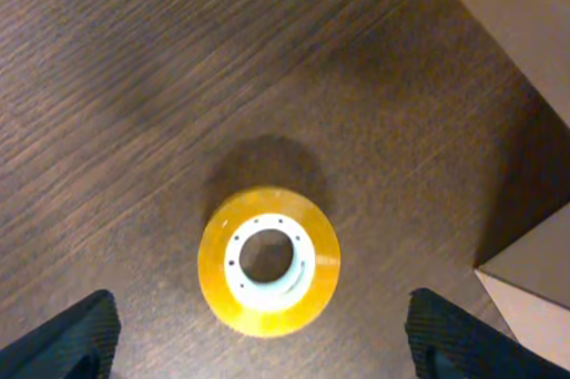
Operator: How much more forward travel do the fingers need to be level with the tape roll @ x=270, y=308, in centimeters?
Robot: 3.2 centimeters
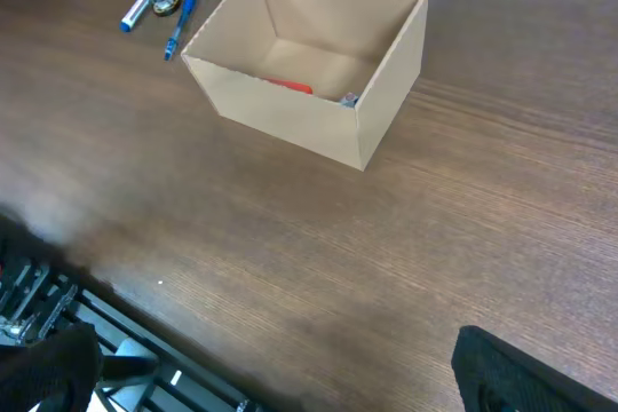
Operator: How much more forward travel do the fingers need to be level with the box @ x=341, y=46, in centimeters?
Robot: 40.0 centimeters
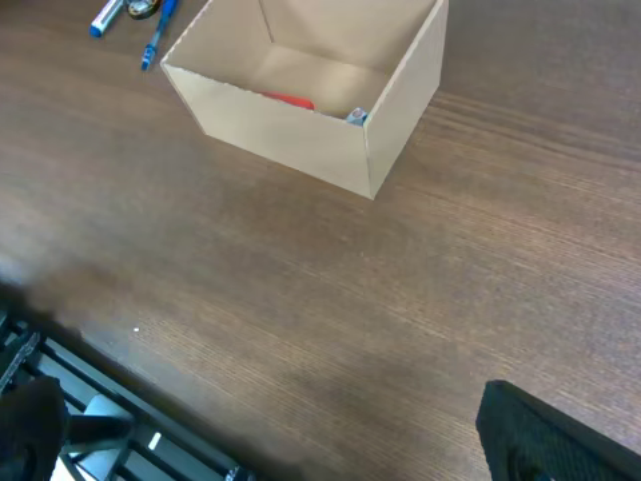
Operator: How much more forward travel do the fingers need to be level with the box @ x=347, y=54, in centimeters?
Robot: 39.9 centimeters
